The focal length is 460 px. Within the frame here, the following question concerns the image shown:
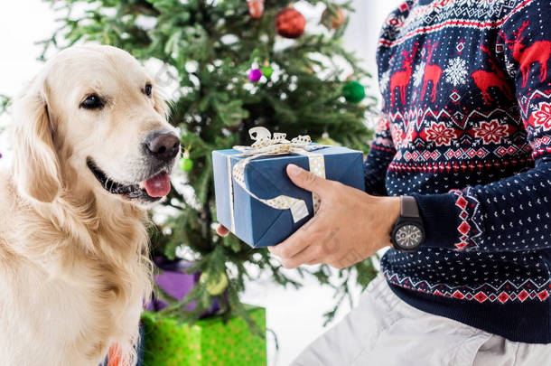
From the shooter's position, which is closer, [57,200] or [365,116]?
[57,200]

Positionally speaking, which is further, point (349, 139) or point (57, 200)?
point (349, 139)

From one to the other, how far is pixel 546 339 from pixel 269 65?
1.33 meters

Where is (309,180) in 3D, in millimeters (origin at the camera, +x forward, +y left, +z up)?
(757, -56, 4)

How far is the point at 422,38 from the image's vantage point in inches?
43.4

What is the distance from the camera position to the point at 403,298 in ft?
3.59

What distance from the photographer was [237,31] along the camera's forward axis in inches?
78.5

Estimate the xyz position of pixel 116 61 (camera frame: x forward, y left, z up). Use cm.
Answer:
(116, 40, 31)

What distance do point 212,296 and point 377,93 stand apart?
8.94ft

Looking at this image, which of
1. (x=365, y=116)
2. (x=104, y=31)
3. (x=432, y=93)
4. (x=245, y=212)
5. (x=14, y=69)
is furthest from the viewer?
(x=14, y=69)

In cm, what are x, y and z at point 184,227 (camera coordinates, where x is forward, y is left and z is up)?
(179, 36, -17)

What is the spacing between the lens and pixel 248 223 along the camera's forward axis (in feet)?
2.60

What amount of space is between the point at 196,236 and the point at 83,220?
0.77m

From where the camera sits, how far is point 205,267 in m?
1.78

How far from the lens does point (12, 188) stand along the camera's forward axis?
3.74 ft

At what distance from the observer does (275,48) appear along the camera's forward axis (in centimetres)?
226

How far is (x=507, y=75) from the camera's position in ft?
3.03

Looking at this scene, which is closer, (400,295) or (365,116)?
(400,295)

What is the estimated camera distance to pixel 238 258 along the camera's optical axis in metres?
1.83

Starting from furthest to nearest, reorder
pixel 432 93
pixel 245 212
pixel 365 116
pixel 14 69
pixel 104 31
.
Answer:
1. pixel 14 69
2. pixel 365 116
3. pixel 104 31
4. pixel 432 93
5. pixel 245 212

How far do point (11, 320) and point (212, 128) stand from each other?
0.99 m

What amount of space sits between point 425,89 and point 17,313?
40.8 inches

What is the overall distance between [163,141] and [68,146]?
0.87ft
